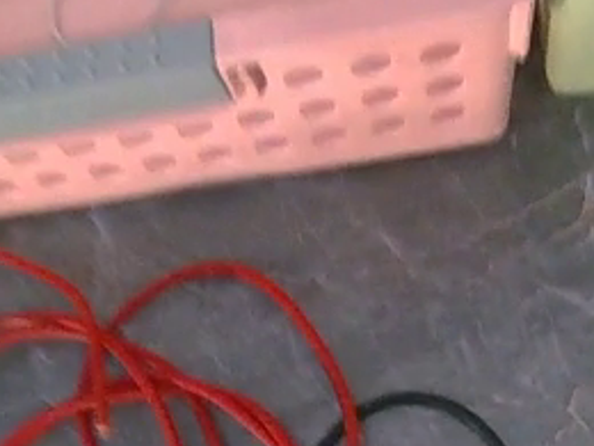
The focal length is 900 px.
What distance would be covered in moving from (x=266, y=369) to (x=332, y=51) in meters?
0.096

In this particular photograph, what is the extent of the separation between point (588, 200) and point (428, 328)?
5.4 cm

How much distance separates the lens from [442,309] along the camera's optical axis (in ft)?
0.748

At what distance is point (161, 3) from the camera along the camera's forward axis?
27.4 centimetres

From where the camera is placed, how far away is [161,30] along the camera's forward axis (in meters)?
0.172

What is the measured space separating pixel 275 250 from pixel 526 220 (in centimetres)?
6.7

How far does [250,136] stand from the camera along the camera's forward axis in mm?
220

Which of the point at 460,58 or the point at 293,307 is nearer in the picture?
the point at 460,58

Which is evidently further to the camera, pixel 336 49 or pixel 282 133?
pixel 282 133

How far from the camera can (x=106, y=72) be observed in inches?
6.73

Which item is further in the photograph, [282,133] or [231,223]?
[231,223]

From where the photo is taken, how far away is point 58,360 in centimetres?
24.6

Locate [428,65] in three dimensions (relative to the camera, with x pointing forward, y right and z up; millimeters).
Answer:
(193, 28, 33)

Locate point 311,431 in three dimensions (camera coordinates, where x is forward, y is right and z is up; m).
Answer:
(0.224, 0.004, -0.053)

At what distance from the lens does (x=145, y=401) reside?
236 millimetres

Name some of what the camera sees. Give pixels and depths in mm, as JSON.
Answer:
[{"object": "pink basket", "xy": [170, 106], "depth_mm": 179}]

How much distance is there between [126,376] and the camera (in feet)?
0.772
